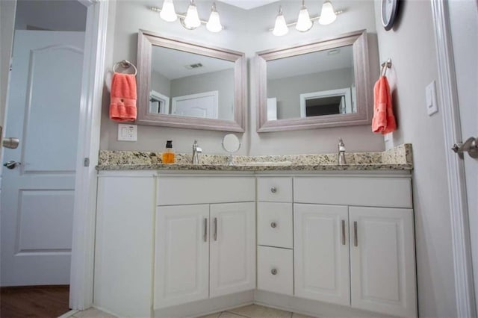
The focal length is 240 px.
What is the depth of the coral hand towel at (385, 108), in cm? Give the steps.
Opposite edges: (384, 75), (384, 134)
True size ≈ 33.8 cm
Size in the image = 134 − 75 = 59 px
Depth = focal length × true size / size in the image = 240 × 33.8 / 59 = 137.5 cm
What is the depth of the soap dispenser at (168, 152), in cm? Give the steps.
Opposite edges: (168, 140), (168, 163)
True size ≈ 15.7 cm
Size in the image = 163 − 140 = 23 px
Depth = focal length × true size / size in the image = 240 × 15.7 / 23 = 163.8 cm
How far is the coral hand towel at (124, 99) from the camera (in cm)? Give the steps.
Opposite edges: (123, 73), (122, 121)
True size ≈ 31.7 cm
Size in the image = √((123 − 122)² + (121 − 73)²) = 48 px
Depth = focal length × true size / size in the image = 240 × 31.7 / 48 = 158.5 cm
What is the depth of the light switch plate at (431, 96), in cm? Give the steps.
Opposite edges: (429, 83), (432, 114)
True size ≈ 12.6 cm
Size in the image = √((432 − 429)² + (114 − 83)²) = 31 px
Depth = focal length × true size / size in the image = 240 × 12.6 / 31 = 97.5 cm
